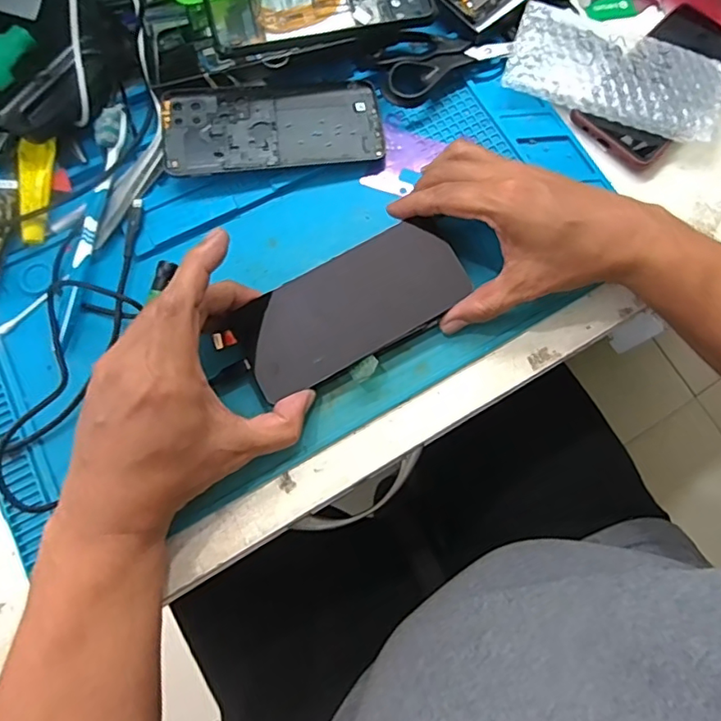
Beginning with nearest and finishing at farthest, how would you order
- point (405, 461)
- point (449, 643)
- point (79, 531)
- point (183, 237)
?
point (79, 531) < point (449, 643) < point (183, 237) < point (405, 461)

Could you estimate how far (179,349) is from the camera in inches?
12.14

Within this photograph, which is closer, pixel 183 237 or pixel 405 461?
pixel 183 237

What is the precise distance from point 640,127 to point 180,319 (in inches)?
14.40

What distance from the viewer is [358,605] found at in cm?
52.8

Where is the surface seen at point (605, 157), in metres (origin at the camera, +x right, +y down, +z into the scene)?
(0.201, -0.167, 0.406)

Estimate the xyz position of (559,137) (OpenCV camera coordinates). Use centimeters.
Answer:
(16.4, -18.4, 40.9)

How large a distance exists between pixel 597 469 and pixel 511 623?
0.964 feet

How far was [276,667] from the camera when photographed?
0.513 m

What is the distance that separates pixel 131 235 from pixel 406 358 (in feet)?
0.715

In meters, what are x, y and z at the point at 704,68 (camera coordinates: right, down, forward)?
(0.282, -0.240, 0.388)

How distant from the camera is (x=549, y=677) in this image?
0.298 m

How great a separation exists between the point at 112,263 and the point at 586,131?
37.9 cm

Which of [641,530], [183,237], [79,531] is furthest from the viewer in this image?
[641,530]

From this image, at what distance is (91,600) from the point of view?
1.046 ft

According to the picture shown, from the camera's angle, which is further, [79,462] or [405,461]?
[405,461]

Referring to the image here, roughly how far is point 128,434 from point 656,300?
32.8 cm

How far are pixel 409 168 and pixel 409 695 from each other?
36.0 centimetres

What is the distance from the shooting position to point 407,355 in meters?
0.389

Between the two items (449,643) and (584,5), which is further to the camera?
(584,5)

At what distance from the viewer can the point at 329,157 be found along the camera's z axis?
409mm

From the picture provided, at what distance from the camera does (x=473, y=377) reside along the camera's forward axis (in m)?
0.386

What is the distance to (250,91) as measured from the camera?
419mm
